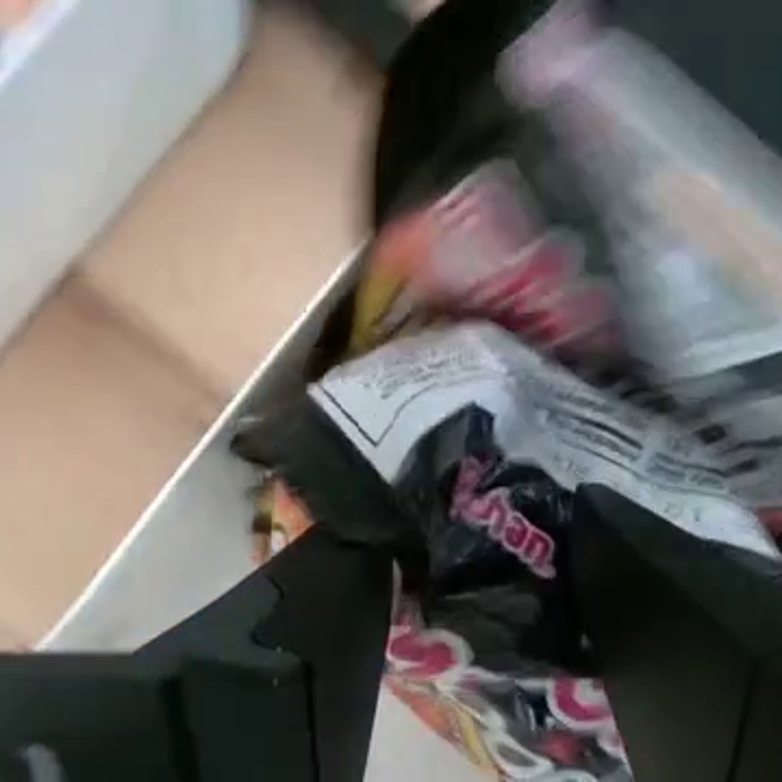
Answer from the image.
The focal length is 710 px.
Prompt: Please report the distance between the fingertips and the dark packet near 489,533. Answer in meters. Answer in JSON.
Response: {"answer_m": 0.021}

